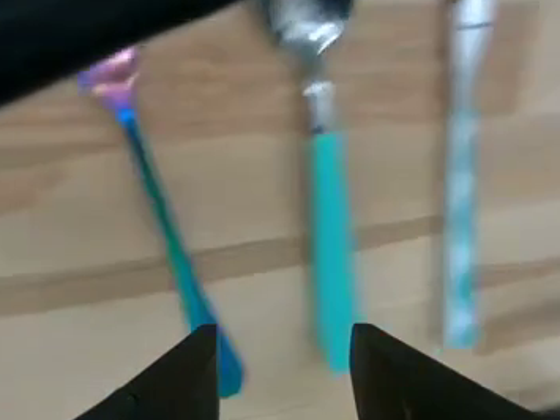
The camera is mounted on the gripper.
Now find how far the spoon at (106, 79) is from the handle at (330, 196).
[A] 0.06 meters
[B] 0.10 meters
B
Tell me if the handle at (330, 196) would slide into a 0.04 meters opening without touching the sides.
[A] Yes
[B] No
A
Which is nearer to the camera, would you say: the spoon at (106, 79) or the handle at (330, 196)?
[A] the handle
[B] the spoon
B
